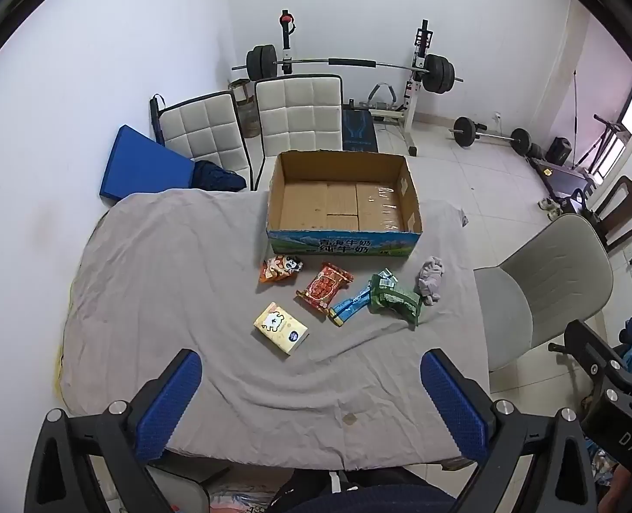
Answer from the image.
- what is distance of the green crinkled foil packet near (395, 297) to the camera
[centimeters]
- 51.7 cm
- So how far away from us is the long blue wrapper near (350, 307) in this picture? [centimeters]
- 53.6 cm
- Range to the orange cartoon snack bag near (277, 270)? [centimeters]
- 55.6 cm
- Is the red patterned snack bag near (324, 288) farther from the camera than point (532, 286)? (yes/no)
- no
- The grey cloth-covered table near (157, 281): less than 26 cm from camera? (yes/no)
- no
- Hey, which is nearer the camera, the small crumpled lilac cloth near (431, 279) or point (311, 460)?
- point (311, 460)
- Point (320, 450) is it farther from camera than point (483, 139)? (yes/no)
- no
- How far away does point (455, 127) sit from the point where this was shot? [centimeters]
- 197.3 cm
